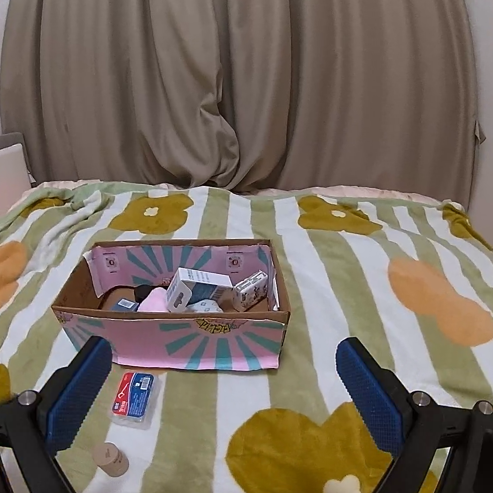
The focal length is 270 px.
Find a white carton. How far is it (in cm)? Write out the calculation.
Location: (190, 286)
Endpoints: (168, 288), (221, 296)
Size in the image = √((221 - 168)² + (296 - 288)²) = 54 px
Physical size ≈ 8.1 cm
Depth = focal length · physical size / size in the image = 270 · 8.1 / 54 = 40.5 cm
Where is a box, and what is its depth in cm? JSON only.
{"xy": [225, 341], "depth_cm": 32.7}
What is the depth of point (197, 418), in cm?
29.6
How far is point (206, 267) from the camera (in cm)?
46.0
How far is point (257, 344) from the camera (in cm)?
32.9
